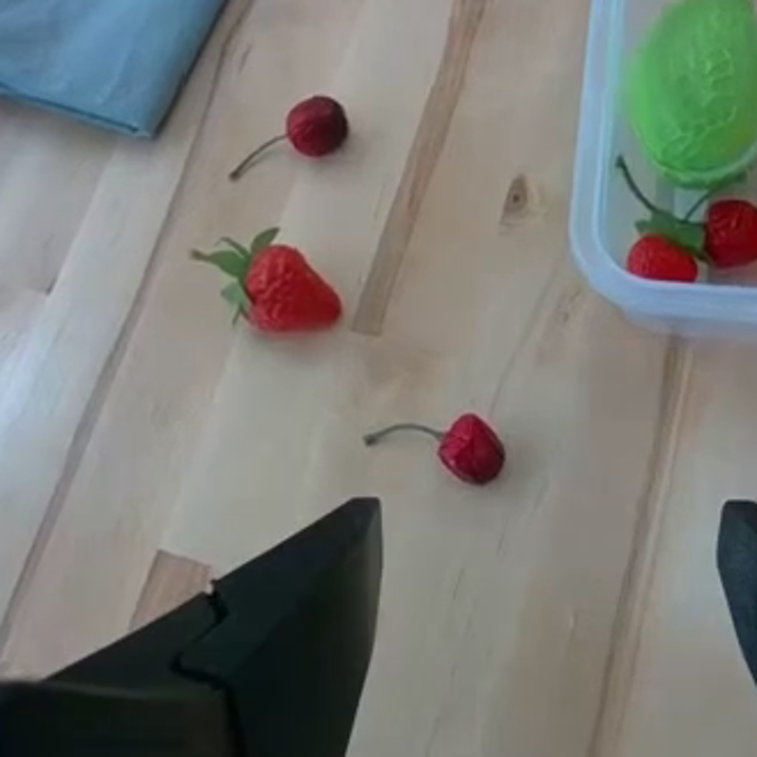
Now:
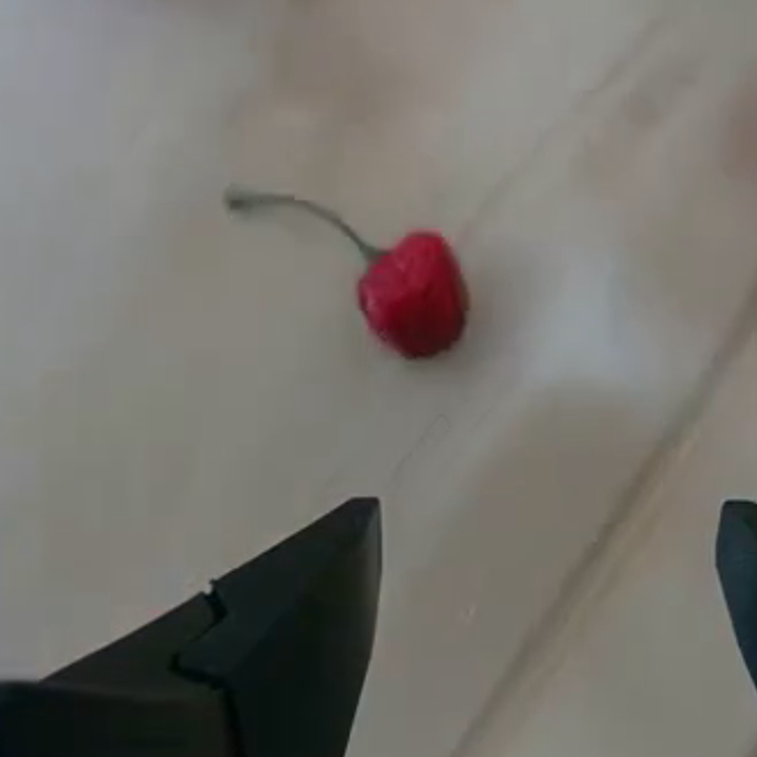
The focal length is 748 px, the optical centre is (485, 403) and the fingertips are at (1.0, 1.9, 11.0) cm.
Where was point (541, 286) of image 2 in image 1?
[541, 425]
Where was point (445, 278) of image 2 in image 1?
[482, 433]
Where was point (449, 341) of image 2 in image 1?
[498, 468]
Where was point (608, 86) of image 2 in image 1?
[539, 314]
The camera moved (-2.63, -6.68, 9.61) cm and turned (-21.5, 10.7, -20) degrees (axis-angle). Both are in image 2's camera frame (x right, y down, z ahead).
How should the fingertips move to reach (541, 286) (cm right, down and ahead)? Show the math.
Match in image 1: (541, 425)
Lens distortion: small
Without the rotation = (541, 425) rotated by (21.5, -10.7, 20) degrees = (441, 132)
Shift in y = 132 - 286 = -154 px
Pixels from centre = 132 - 403 = -271 px
Depth = (focal length · move down - pixels from centre · move ahead) / shift = (748 · (-6.68) - (-271) · 9.61) / (-154) = (-4996.64 - (-2604.31)) / (-154) = -2392.33 / (-154) = 15.5 cm
Right of the camera = (x - centre x) · depth / focal length = (541 - 485) · 15.5 / 748 = 1.2 cm
Down from the camera = (y - centre y) · depth / focal length = (286 - 403) · 15.5 / 748 = -2.4 cm
Offset = (right, down, depth) - fingertips = (1.2, -2.4, 15.5) - (1.0, 1.9, 11.0) = (0.2, -4.3, 4.5) cm
Between the fingers? no
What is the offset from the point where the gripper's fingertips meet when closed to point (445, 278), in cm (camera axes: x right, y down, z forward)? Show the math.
Match in image 1: (482, 433)
Lens distortion: small
Without the rotation = (482, 433) rotated by (21.5, -10.7, 20) degrees = (378, 116)
Shift in y = 116 - 278 = -162 px
Pixels from centre = 116 - 403 = -287 px
Depth = (focal length · move down - pixels from centre · move ahead) / shift = (748 · (-6.68) - (-287) · 9.61) / (-162) = (-4996.64 - (-2758.07)) / (-162) = -2238.57 / (-162) = 13.8 cm
Right of the camera = (x - centre x) · depth / focal length = (445 - 485) · 13.8 / 748 = -0.7 cm
Down from the camera = (y - centre y) · depth / focal length = (278 - 403) · 13.8 / 748 = -2.3 cm
Offset = (right, down, depth) - fingertips = (-0.7, -2.3, 13.8) - (1.0, 1.9, 11.0) = (-1.7, -4.2, 2.8) cm
Between the fingers? no
